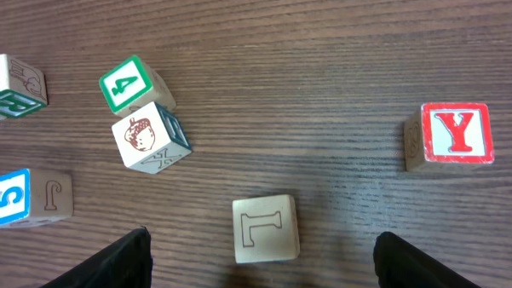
If you ran np.flipud on the photo, which side would the red turtle drawing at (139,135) appear on, right or left?
1. right
2. left
Answer: 2.
To move the red turtle drawing farther from the frame's centre, would a left or right pan of the camera help?
1. right
2. left
Answer: 1.
